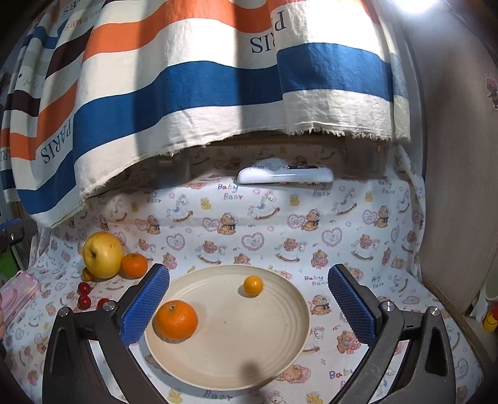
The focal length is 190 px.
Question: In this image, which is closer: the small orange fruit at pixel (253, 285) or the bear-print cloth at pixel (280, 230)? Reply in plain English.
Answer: The small orange fruit is closer.

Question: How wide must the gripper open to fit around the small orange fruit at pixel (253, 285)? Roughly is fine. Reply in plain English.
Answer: I'd say 3 cm.

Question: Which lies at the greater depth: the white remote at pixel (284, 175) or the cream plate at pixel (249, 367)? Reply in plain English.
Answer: Farther: the white remote

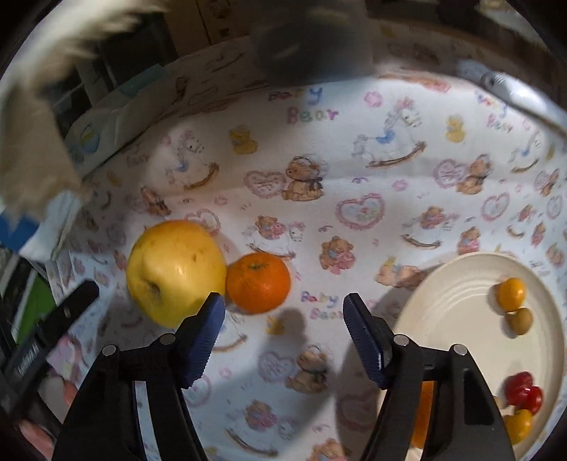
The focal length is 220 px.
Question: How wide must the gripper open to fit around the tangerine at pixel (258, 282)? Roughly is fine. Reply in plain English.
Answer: I'd say 5 cm.

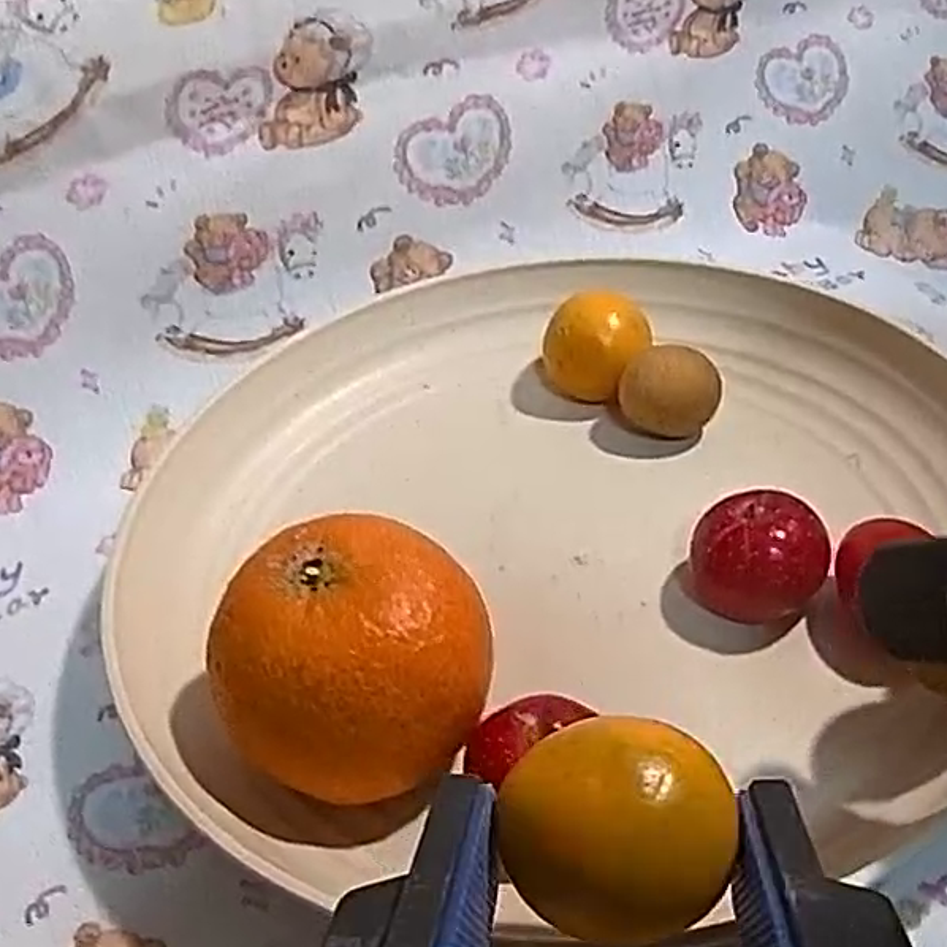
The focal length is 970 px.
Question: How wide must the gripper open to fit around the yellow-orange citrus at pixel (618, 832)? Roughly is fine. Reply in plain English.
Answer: I'd say 3 cm.

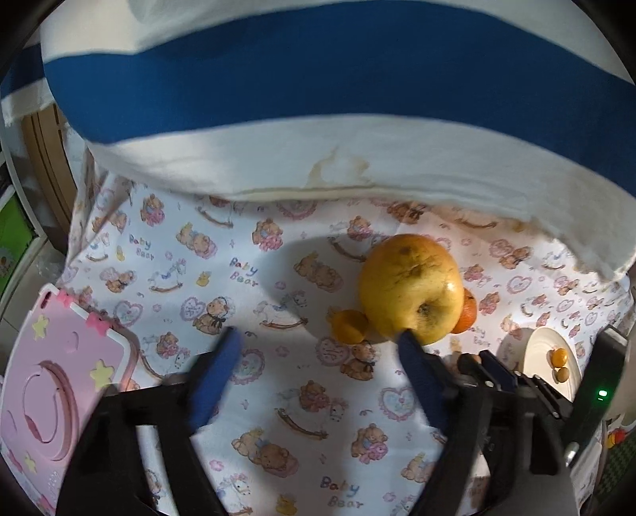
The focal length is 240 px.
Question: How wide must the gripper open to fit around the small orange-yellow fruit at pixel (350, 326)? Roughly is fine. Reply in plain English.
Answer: I'd say 3 cm.

